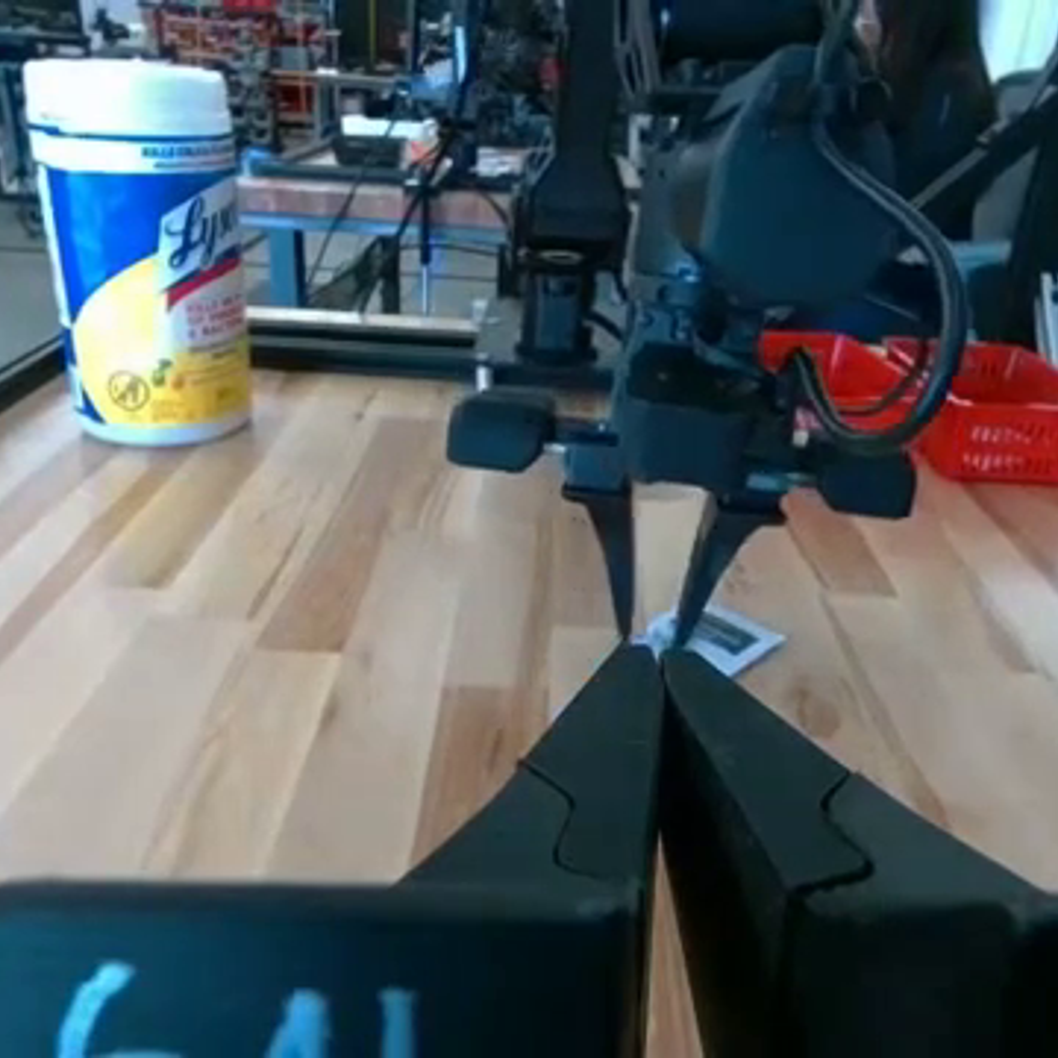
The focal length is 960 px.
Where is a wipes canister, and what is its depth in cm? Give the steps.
Pixel: (127, 119)
Opposite edges: (124, 64), (159, 441)
Size in pixels = √((159 - 124)² + (441 - 64)²) = 379 px
True size ≈ 20.8 cm
Depth = focal length × true size / size in pixels = 960 × 20.8 / 379 = 52.7 cm
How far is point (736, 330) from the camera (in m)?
0.312
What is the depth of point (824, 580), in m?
0.494
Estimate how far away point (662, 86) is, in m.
0.340
